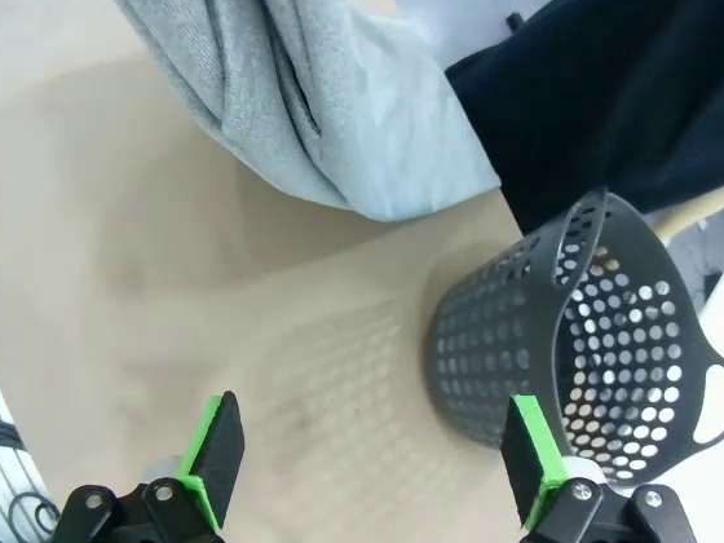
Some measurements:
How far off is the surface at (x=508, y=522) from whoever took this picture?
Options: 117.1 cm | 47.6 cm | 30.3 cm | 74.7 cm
47.6 cm
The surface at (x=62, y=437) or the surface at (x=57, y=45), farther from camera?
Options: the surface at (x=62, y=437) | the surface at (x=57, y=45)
the surface at (x=57, y=45)
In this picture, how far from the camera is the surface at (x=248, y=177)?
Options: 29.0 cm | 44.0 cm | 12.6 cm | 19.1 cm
44.0 cm
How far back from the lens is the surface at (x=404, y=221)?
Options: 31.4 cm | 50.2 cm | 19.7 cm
50.2 cm
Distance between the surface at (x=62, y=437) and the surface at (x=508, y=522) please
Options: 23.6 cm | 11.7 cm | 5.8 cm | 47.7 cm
47.7 cm
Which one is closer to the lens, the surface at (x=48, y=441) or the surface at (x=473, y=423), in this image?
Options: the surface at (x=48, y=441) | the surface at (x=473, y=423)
the surface at (x=48, y=441)
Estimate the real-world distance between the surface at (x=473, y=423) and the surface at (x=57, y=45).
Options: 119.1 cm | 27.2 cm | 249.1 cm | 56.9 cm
56.9 cm
